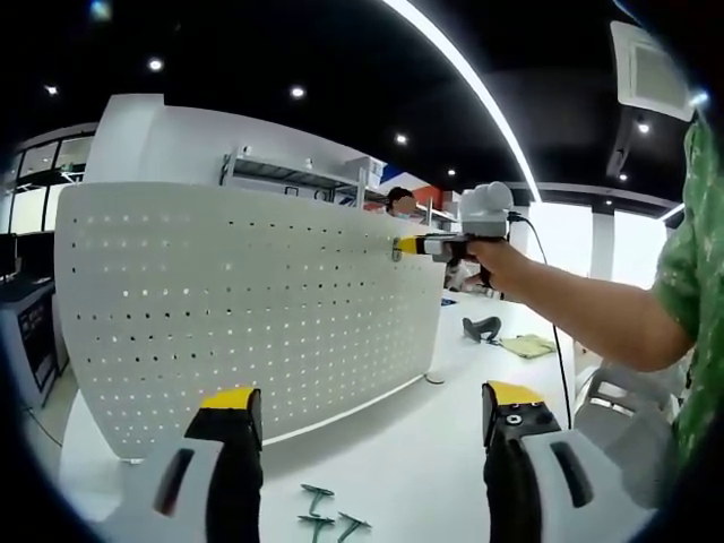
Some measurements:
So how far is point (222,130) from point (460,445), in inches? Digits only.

122.3

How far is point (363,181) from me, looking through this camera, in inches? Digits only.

103.9

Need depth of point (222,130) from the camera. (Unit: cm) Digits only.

194.6

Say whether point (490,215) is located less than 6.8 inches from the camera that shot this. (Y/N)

N

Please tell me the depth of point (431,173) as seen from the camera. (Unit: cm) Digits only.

451.0

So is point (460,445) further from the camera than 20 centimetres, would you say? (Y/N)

Y

